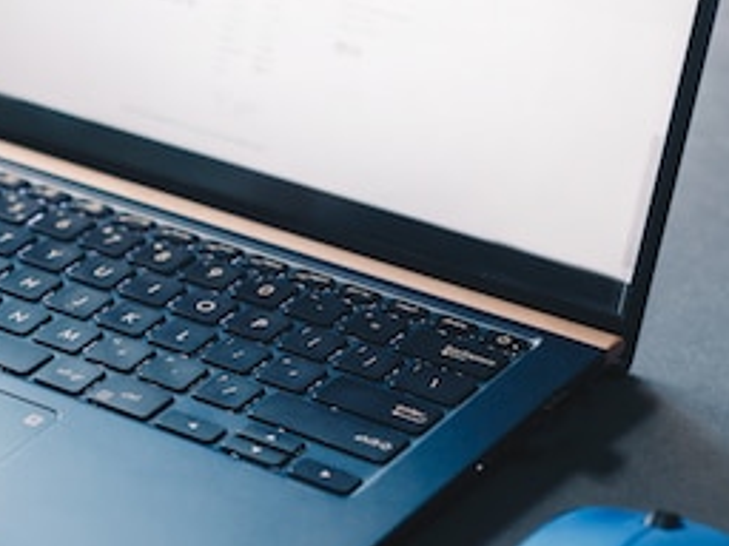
What distance is the laptop key located at (331,427) from the camera at? Roughly is fine. Don't use digits. Eighty-two centimetres
how long the laptop key located at (331,427) in real life
Roughly is fine. Don't use digits. Four centimetres
Now find how far the laptop keyboard located at (92,294) is from the laptop key located at (331,427). Roughly is fine. Don't use digits. Ten centimetres
